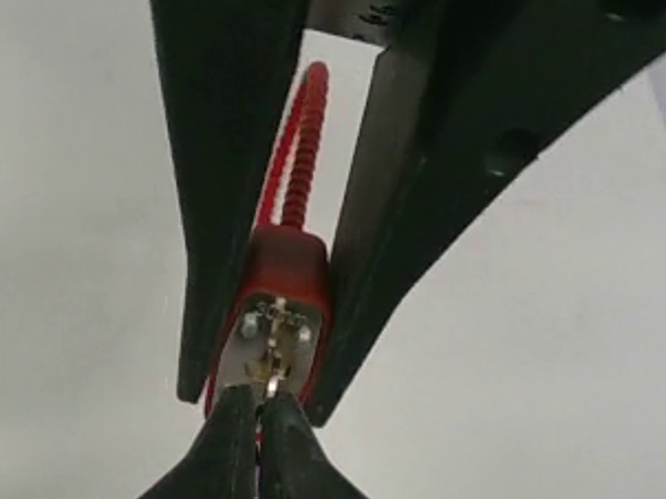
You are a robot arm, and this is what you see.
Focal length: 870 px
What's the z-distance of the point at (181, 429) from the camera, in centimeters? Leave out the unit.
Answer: 34.8
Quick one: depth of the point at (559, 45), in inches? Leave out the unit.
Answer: 4.2
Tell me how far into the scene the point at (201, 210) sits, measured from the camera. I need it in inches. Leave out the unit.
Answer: 5.4
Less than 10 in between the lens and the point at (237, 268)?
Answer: yes
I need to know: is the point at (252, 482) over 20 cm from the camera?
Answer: no
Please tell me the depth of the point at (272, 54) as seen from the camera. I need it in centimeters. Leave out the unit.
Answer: 11.3
